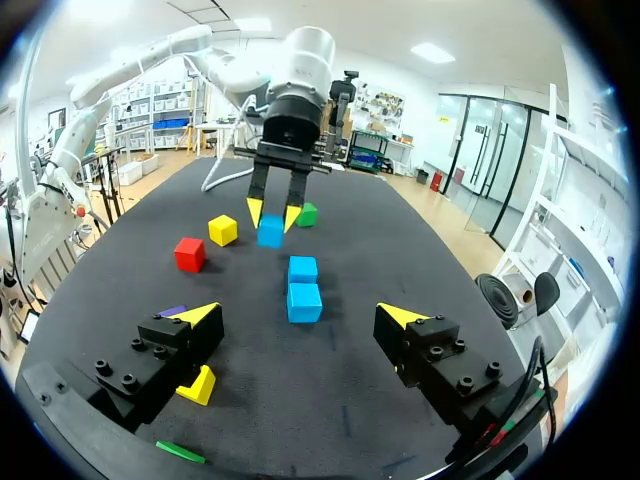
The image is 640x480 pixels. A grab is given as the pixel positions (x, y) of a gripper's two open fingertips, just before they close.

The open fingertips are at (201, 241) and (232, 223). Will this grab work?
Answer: Yes

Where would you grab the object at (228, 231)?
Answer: [[205, 227], [236, 248]]

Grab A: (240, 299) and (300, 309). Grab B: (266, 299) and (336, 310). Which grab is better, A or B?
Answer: B

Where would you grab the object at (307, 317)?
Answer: [[278, 307], [325, 307]]

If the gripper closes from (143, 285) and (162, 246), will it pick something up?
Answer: No

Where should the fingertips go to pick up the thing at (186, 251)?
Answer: [[188, 282], [207, 243]]

